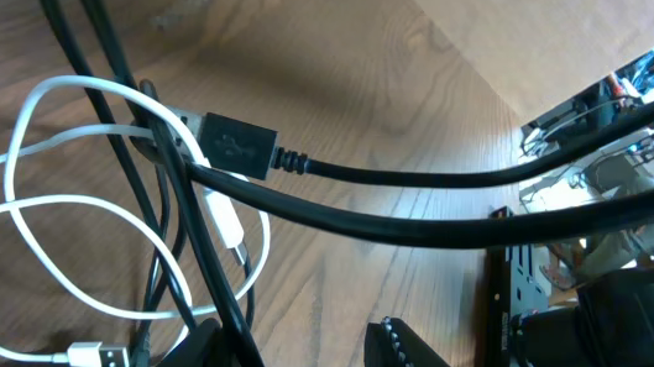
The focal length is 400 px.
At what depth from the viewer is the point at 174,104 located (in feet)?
0.99

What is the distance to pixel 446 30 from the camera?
31.06 inches

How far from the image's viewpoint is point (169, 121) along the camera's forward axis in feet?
0.33

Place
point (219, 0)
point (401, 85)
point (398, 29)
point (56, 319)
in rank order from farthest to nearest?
point (398, 29), point (401, 85), point (219, 0), point (56, 319)

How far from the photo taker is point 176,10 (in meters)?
0.35

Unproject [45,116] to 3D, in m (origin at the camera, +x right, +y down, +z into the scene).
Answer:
(-0.172, -0.041, 0.235)

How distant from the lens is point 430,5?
771 millimetres

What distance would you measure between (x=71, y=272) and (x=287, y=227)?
0.505 feet

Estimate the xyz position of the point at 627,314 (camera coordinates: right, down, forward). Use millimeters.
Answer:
(230, 101, 315)

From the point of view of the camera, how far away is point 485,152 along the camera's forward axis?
647 millimetres

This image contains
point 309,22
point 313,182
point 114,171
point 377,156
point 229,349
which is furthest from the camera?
point 309,22

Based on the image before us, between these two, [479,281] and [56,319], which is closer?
[56,319]

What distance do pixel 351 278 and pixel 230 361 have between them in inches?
9.86

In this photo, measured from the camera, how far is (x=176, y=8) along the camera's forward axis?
1.157 ft

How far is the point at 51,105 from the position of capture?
240 mm

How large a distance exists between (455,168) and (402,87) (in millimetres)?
134

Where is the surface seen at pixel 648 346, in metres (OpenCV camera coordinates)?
(0.235, 0.120, 0.301)

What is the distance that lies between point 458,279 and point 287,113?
252 millimetres

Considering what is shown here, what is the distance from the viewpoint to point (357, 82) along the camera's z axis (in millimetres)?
497

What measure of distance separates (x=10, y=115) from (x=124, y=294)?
0.405ft

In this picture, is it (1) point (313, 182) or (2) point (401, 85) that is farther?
(2) point (401, 85)

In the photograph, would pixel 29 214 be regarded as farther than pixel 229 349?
Yes

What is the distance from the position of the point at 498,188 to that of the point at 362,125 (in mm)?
278
